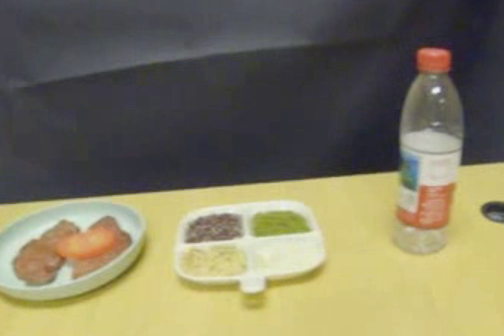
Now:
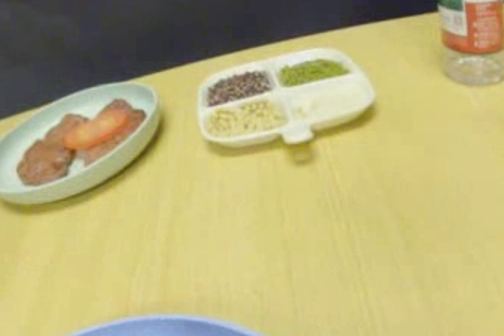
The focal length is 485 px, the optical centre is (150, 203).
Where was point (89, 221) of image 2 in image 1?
[68, 324]
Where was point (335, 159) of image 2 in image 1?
[279, 308]
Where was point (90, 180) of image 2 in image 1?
[75, 290]
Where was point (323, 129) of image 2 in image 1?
[275, 281]
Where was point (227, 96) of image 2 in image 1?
[202, 235]
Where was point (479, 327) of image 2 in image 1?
out of view
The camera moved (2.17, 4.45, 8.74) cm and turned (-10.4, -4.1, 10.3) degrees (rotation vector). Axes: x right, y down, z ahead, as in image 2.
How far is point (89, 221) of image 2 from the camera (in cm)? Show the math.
Same point in image 1: (68, 324)
Lens distortion: too large to triangulate
Depth ≈ 40.2 cm
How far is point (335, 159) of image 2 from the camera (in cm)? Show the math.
Same point in image 1: (279, 308)
Lens distortion: too large to triangulate
Depth ≈ 36.1 cm
